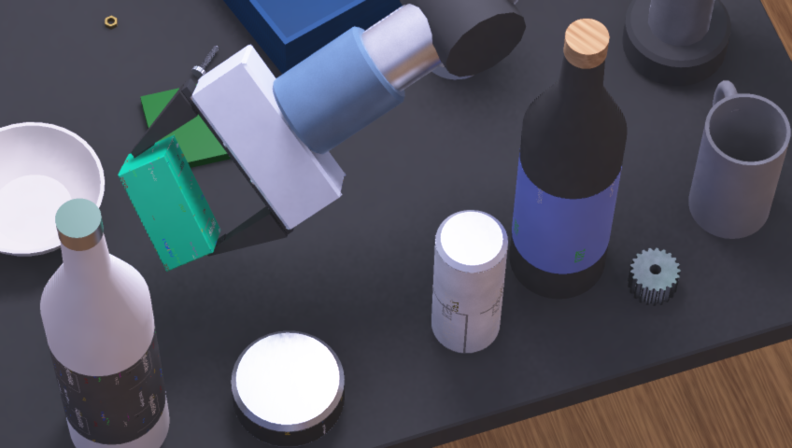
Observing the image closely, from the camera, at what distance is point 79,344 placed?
1.633m

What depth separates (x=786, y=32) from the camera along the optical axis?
9.844 feet

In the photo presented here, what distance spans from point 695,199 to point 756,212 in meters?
0.050

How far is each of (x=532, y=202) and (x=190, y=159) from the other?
1.016 ft

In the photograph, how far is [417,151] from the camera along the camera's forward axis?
1942mm

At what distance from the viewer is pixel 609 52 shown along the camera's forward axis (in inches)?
78.50

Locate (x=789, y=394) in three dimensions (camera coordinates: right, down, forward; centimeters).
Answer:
(45.0, 19.5, 274.1)

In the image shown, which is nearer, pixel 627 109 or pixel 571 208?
pixel 571 208

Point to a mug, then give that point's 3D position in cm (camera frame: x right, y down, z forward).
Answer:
(731,183), at (25.7, -3.1, 183.4)

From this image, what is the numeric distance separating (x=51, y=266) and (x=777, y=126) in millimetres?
576

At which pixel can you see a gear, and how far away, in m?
(654, 276), 1.857 m

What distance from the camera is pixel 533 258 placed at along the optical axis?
72.16 inches

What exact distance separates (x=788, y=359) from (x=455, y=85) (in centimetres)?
92.6

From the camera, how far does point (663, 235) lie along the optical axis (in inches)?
74.95

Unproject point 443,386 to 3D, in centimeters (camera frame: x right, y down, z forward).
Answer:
(3.6, 12.5, 183.3)

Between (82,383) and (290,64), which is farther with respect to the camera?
(290,64)

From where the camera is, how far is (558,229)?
5.848 feet

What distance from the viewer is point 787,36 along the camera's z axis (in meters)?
2.997

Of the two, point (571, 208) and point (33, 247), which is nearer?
point (571, 208)
